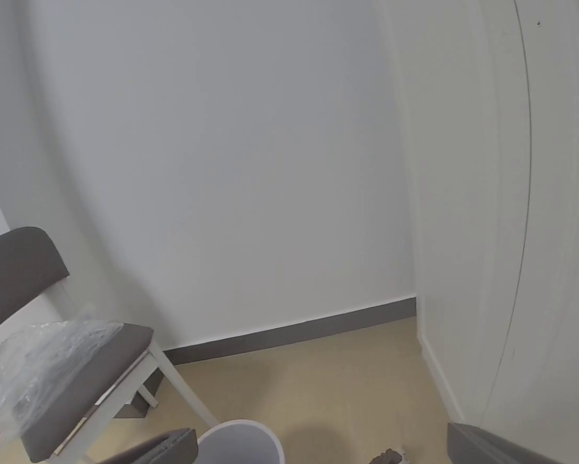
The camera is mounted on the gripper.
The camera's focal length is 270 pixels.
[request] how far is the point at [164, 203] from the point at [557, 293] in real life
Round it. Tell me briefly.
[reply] Straight line: 38 inches.
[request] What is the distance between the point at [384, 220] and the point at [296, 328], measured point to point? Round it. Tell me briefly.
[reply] Somewhere around 20 inches.
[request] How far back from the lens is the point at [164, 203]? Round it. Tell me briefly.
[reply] It's 34 inches away.
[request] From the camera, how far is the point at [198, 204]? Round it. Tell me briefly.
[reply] The depth is 34 inches.
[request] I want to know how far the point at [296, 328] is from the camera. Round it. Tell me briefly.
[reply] Roughly 39 inches.
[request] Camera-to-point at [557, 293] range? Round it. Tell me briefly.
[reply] Close to 7 inches.
